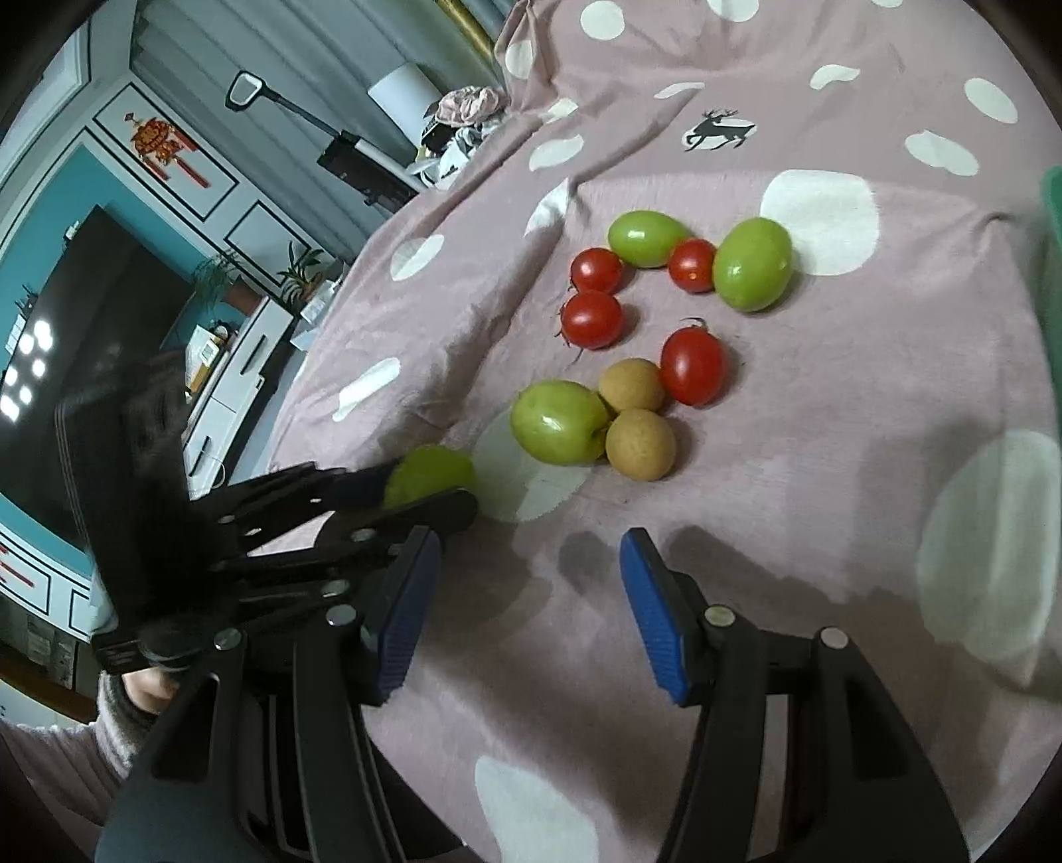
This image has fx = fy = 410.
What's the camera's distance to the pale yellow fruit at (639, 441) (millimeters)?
Estimated at 140 millimeters.
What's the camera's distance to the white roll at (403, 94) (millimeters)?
Estimated at 789 millimeters.
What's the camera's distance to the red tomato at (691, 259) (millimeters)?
Estimated at 171 millimeters.
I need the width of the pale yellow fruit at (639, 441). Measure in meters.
0.026 meters
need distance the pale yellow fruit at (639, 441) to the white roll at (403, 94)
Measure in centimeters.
Close to 120.9 centimeters.
